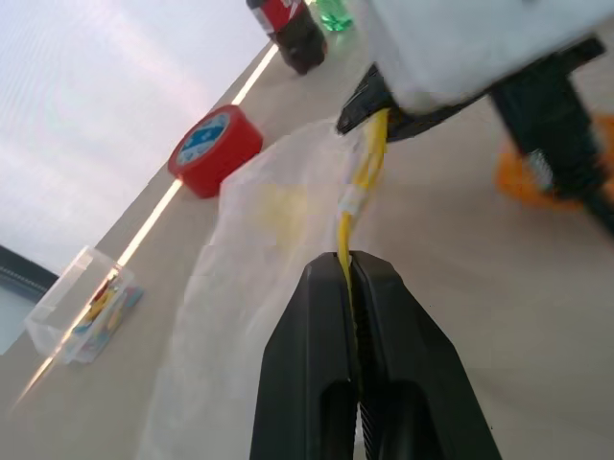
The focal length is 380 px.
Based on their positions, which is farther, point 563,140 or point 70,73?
point 70,73

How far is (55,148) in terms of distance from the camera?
664mm

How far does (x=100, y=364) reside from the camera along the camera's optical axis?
1.221 feet

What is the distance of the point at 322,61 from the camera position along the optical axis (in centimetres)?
50.0

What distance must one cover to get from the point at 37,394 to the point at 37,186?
0.410 m

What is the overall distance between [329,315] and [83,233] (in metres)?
0.794

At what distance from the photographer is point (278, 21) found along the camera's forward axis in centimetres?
45.5

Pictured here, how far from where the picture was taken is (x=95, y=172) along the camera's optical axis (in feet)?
2.357

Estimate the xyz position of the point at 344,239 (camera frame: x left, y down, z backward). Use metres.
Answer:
(-0.010, 0.002, -0.098)

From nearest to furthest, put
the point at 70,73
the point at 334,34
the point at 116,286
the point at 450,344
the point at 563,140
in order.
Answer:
the point at 450,344 → the point at 563,140 → the point at 116,286 → the point at 334,34 → the point at 70,73

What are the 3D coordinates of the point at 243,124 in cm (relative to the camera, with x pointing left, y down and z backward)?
(7.4, -12.6, -43.9)

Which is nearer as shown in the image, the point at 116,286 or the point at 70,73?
the point at 116,286

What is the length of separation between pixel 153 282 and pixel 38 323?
0.131 meters

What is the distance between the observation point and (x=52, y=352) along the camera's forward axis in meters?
0.386

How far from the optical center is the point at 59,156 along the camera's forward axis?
2.210ft

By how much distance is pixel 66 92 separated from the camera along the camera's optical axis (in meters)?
0.653

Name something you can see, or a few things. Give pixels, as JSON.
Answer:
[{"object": "bag", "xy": [259, 239]}]

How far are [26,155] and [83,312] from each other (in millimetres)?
401
